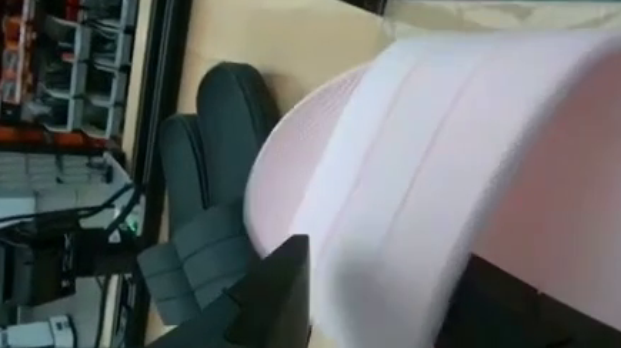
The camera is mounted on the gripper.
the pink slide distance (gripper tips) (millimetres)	79
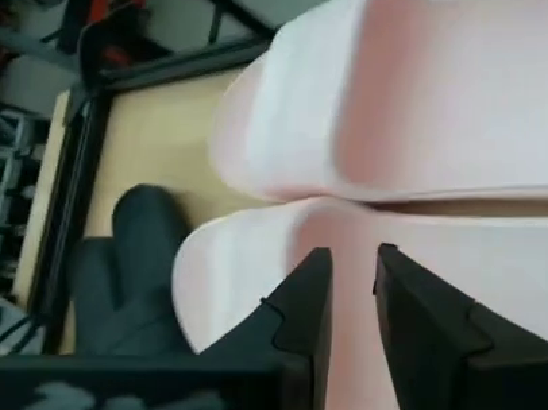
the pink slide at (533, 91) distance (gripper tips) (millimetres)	97
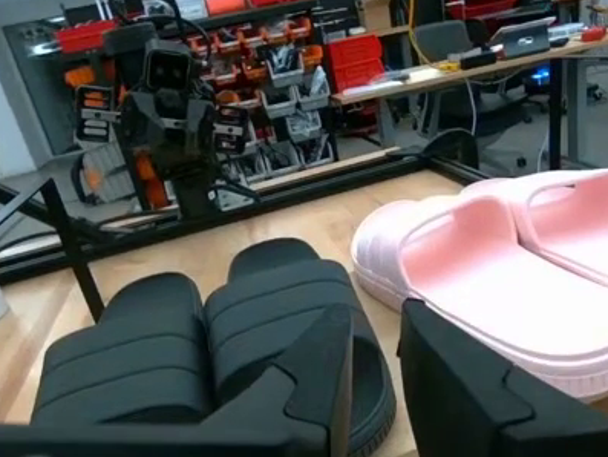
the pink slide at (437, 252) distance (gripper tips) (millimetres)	251
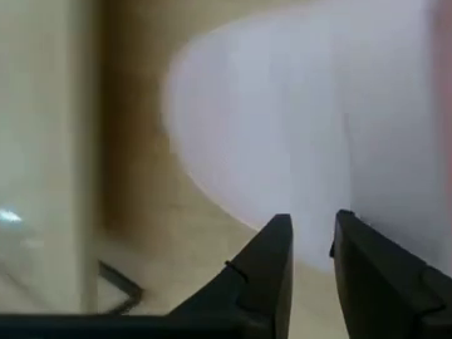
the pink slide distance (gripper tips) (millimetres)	38
